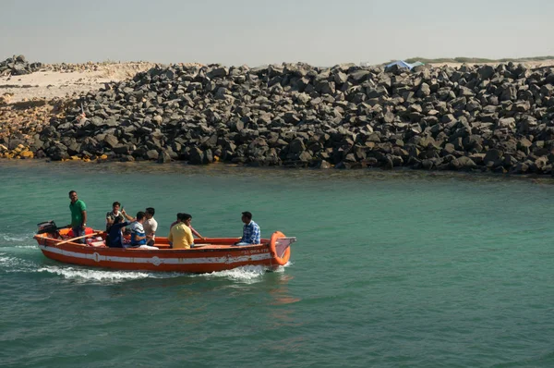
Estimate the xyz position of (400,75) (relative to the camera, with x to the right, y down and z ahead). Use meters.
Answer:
(7.90, -6.96, 47.94)

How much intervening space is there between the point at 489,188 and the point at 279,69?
70.9 feet

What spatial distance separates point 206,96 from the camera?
49.2 meters

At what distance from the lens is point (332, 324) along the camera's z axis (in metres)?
16.5

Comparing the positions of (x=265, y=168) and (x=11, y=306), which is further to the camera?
(x=265, y=168)

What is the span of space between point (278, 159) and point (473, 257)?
18700mm

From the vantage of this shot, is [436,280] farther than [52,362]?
Yes

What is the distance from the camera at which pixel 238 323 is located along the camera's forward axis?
1662 centimetres

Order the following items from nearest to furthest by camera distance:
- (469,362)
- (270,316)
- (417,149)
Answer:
(469,362), (270,316), (417,149)

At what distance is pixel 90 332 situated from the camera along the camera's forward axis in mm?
16172

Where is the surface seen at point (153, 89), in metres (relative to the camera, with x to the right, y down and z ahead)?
(-8.62, -6.62, 52.28)

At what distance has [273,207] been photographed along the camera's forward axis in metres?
29.5

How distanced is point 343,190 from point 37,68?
5412cm

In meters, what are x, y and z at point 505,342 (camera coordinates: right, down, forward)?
(4.70, 3.26, 15.38)

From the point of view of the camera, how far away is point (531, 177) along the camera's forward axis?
34562 mm

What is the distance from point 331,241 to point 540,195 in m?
11.5

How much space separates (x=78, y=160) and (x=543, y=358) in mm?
34164

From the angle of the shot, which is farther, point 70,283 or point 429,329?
point 70,283

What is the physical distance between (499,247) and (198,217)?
10.9m

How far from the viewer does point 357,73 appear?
48.2 metres

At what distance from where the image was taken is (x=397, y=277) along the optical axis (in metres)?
19.9

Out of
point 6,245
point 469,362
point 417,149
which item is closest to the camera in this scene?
point 469,362

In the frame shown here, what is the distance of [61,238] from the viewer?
74.4 ft
